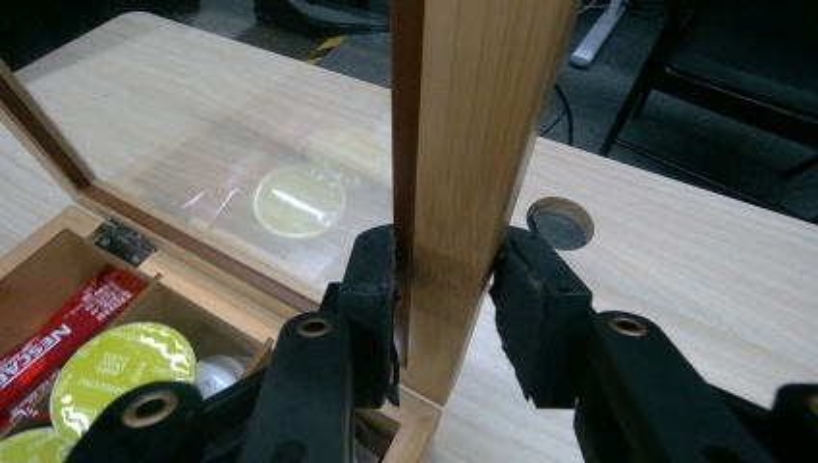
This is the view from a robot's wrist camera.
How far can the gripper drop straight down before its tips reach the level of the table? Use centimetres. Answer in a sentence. To bring its tips level with the table, the hand must descend 15.9 centimeters.
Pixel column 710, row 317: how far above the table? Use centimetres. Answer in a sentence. Measured up from the table, pixel column 710, row 317 is at 0.0 centimeters.
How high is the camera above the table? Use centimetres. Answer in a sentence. The camera is 25.4 centimeters above the table.
